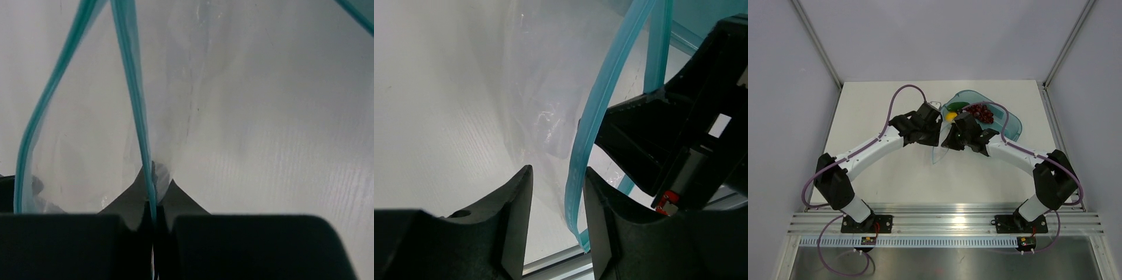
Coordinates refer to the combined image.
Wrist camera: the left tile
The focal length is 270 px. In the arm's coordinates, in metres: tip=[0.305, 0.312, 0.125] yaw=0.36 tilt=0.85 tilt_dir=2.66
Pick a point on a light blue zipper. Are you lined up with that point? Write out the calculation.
Light blue zipper: pixel (133, 76)
Spot straight below the gripper: (234, 126)
Error right in the image ≈ -0.114 m
Error up in the image ≈ 0.040 m
Image right, in the arm's axes = (cos(yaw), sin(yaw)) = (cos(0.36), sin(0.36)) = (0.936, 0.352)
Image up, in the arm's axes = (-sin(yaw), cos(yaw)) = (-0.352, 0.936)
Move = error right * image right + error up * image up = -0.114 * (0.936, 0.352) + 0.040 * (-0.352, 0.936) = (-0.121, -0.003) m
New position = tip + move = (0.305, 0.312) + (-0.121, -0.003) = (0.184, 0.309) m
Distance to move = sqrt((-0.121)^2 + (-0.003)^2) = 0.121 m
Lined up (within 0.02 m)? 0.121 >= 0.02, so no
